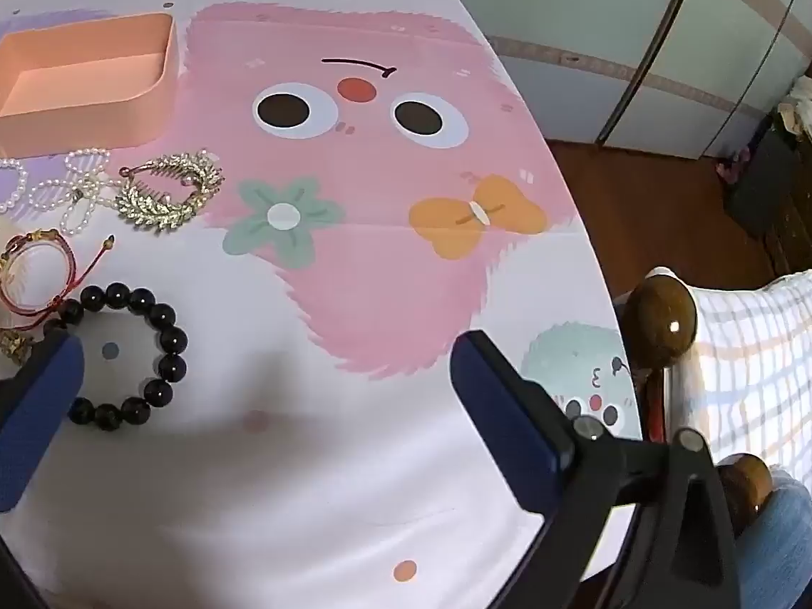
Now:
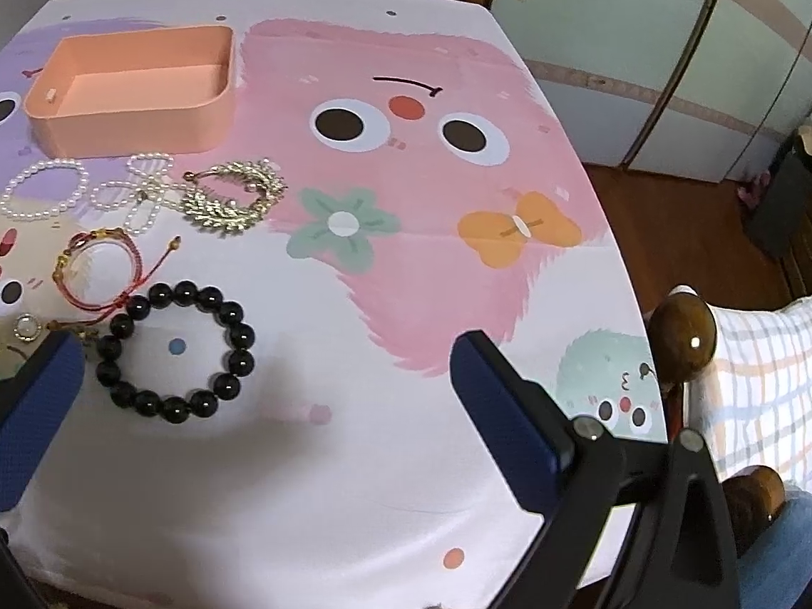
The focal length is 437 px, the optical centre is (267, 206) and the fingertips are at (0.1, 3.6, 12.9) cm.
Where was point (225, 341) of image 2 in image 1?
[156, 345]
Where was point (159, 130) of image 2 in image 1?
[96, 125]
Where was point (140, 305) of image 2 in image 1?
[72, 309]
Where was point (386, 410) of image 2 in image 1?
[328, 416]
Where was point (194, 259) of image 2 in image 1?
[127, 260]
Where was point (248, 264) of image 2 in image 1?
[182, 262]
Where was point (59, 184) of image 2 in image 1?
out of view
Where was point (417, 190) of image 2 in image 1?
[365, 177]
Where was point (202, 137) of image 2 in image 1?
[138, 130]
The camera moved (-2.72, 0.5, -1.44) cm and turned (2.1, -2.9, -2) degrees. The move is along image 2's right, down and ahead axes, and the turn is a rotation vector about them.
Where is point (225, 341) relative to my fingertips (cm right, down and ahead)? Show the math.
Same point in image 1: (156, 345)
Lens distortion: too large to triangulate
Depth ≈ 23.9 cm
Right of the camera ≈ -2.4 cm
Down from the camera ≈ 7.7 cm
From the fingertips = (right, down, depth) − fingertips = (-2.4, 7.7, 23.9) − (0.1, 3.6, 12.9) = (-2.5, 4.1, 11.0) cm
Would the fingertips close on that exact spot? no
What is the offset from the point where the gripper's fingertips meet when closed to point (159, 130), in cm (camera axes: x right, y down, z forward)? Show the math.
Same point in image 1: (96, 125)
Lens distortion: too large to triangulate
Depth ≈ 31.6 cm
Right of the camera ≈ -8.0 cm
Down from the camera ≈ -5.6 cm
From the fingertips = (right, down, depth) − fingertips = (-8.0, -5.6, 31.6) − (0.1, 3.6, 12.9) = (-8.1, -9.2, 18.7) cm
Would the fingertips close on that exact spot? no
